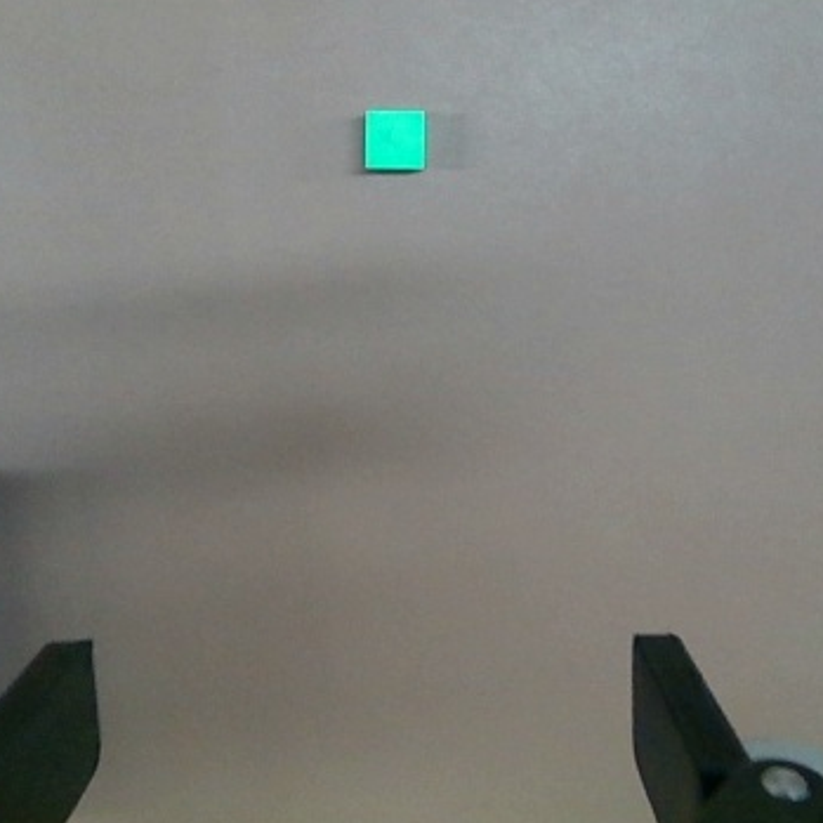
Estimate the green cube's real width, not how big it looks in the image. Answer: Approx. 1.4 in
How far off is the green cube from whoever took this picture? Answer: Approx. 21.7 in
